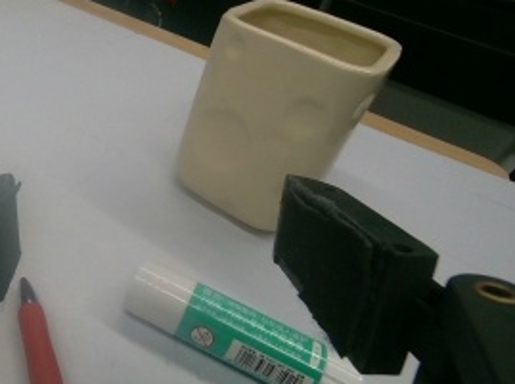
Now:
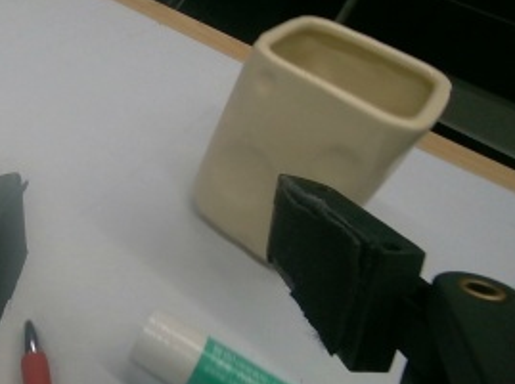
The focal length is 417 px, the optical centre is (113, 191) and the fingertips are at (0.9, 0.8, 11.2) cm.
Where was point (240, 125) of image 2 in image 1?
[216, 92]
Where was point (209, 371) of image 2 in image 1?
[200, 309]
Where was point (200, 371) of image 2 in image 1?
[191, 310]
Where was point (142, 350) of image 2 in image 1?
[134, 297]
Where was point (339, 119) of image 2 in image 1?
[304, 71]
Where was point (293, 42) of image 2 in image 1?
[259, 20]
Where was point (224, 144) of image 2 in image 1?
[203, 111]
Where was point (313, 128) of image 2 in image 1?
[281, 85]
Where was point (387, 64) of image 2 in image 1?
[343, 35]
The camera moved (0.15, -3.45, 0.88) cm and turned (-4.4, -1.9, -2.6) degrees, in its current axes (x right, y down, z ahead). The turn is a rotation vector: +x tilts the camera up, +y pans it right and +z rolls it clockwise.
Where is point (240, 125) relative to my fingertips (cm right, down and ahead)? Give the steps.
Same point in image 1: (216, 92)
Lens distortion: small
Corrected for the turn = (216, 92) rotated by (4.4, 1.9, 2.6) degrees = (238, 62)
Disparity in y = 62 - 125 = -63 px
Pixels from centre = 62 - 191 = -129 px
Depth = (focal length * move down - pixels from centre * move ahead) / disparity = (417 * (-3.45) - (-129) * 0.88) / (-63) = (-1438.65 - (-113.52)) / (-63) = -1325.13 / (-63) = 21.0 cm
Right of the camera = (x - centre x) * depth / focal length = (240 - 113) * 21.0 / 417 = 6.4 cm
Down from the camera = (y - centre y) * depth / focal length = (125 - 191) * 21.0 / 417 = -3.3 cm
From the fingertips = (right, down, depth) - fingertips = (6.4, -3.3, 21.0) - (0.9, 0.8, 11.2) = (5.5, -4.1, 9.8) cm
Between the fingers? no
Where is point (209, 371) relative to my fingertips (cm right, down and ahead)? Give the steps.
Same point in image 1: (200, 309)
Lens distortion: small
Corrected for the turn = (200, 309) rotated by (4.4, 1.9, 2.6) degrees = (208, 280)
Disparity in y = 280 - 371 = -91 px
Pixels from centre = 280 - 191 = 89 px
Depth = (focal length * move down - pixels from centre * move ahead) / disparity = (417 * (-3.45) - 89 * 0.88) / (-91) = (-1438.65 - 78.32) / (-91) = -1516.97 / (-91) = 16.7 cm
Right of the camera = (x - centre x) * depth / focal length = (209 - 113) * 16.7 / 417 = 3.8 cm
Down from the camera = (y - centre y) * depth / focal length = (371 - 191) * 16.7 / 417 = 7.2 cm
From the fingertips = (right, down, depth) - fingertips = (3.8, 7.2, 16.7) - (0.9, 0.8, 11.2) = (2.9, 6.4, 5.5) cm
Between the fingers? no
